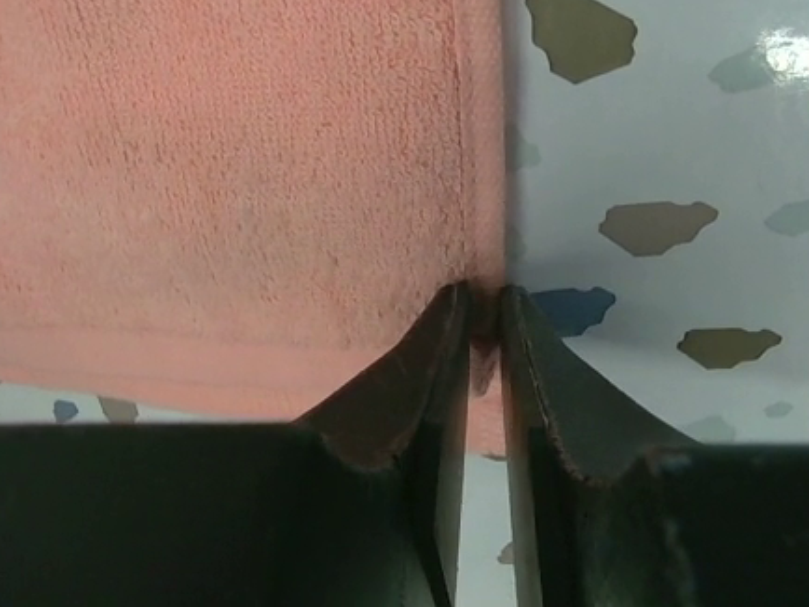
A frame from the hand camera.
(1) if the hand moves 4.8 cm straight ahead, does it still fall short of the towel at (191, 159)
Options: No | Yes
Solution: No
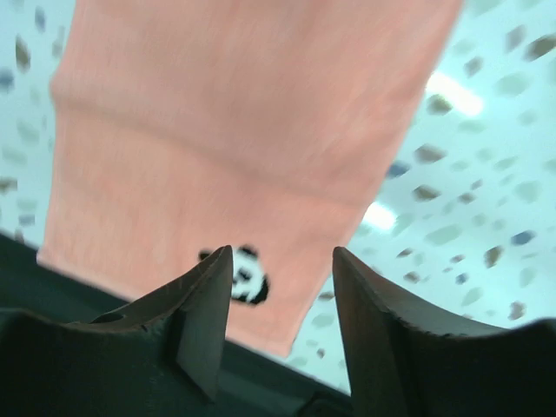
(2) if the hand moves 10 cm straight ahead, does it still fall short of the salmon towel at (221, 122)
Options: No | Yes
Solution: Yes
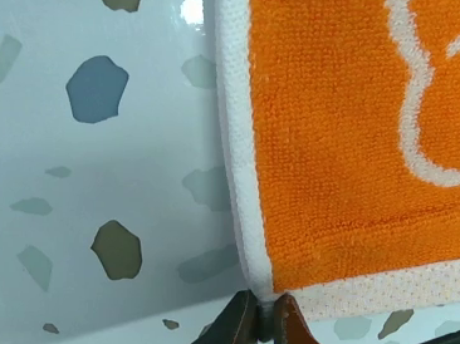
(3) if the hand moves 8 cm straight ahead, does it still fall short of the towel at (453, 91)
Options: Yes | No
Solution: No
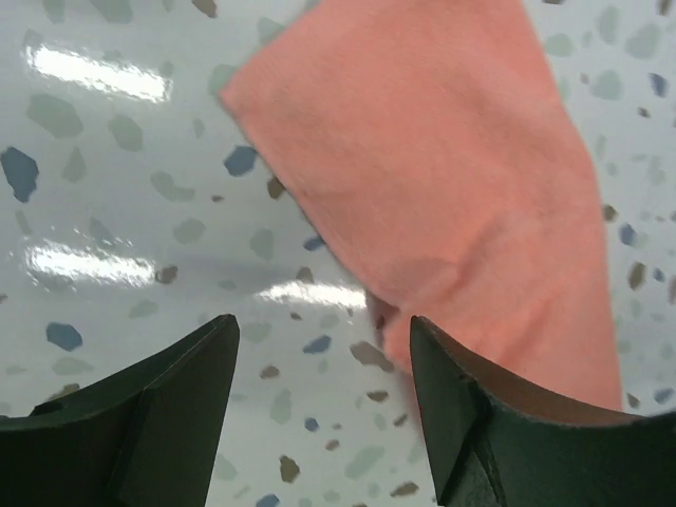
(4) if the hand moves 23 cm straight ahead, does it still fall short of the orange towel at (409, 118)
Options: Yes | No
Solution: No
